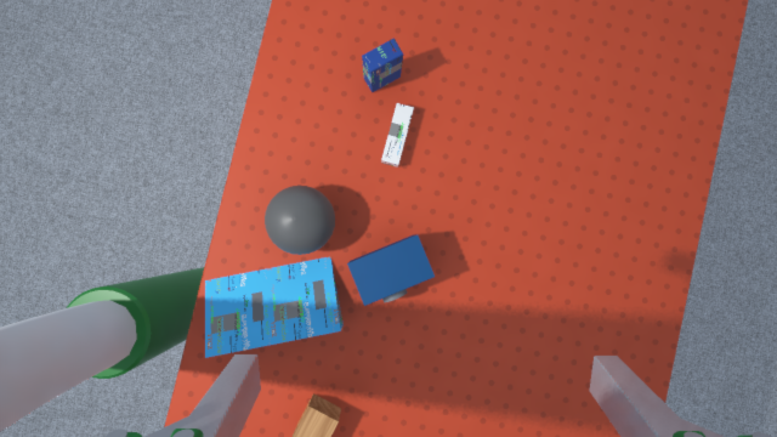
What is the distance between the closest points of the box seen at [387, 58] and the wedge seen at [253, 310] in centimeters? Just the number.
17.7

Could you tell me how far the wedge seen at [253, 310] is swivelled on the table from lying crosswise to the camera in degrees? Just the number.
11

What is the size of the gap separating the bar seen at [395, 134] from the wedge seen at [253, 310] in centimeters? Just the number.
11.1

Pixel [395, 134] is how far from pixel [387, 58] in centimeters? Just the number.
7.4

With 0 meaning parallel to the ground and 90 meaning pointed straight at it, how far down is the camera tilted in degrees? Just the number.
88

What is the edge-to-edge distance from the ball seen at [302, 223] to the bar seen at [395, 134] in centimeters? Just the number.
6.7

